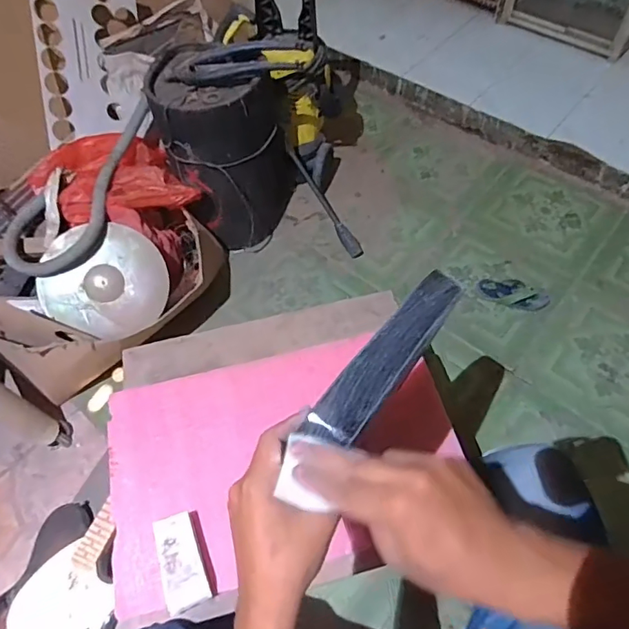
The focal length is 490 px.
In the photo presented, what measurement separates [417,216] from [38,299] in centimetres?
109.2

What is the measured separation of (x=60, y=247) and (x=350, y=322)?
0.735 m

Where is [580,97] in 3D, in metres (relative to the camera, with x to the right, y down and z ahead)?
(0.979, -0.799, 1.794)

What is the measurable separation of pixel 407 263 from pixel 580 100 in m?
1.010

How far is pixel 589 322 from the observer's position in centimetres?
133.1

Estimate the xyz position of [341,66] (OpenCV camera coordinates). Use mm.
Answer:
(111, -1002, 1969)

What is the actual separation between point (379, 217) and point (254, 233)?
0.417m

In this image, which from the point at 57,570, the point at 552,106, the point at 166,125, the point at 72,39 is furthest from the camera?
the point at 552,106

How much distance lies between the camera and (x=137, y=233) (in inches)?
47.30

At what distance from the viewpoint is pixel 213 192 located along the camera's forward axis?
132.7 centimetres

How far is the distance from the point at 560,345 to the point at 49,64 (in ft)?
5.153

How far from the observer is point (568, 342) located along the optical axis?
4.283 feet

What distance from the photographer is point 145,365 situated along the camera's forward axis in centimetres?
85.3

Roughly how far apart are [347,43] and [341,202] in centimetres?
76.4

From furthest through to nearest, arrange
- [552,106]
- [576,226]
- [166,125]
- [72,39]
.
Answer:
[552,106] → [576,226] → [72,39] → [166,125]

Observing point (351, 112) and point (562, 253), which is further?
point (351, 112)

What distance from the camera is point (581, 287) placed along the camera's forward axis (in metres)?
1.374

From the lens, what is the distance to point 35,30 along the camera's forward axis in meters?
1.297

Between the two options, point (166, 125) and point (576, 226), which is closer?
point (166, 125)

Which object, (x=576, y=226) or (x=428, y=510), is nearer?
(x=428, y=510)

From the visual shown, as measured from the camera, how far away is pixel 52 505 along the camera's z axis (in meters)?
1.145

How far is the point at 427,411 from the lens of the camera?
81.7 centimetres

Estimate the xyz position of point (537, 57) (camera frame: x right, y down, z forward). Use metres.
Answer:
(0.837, -0.965, 1.831)
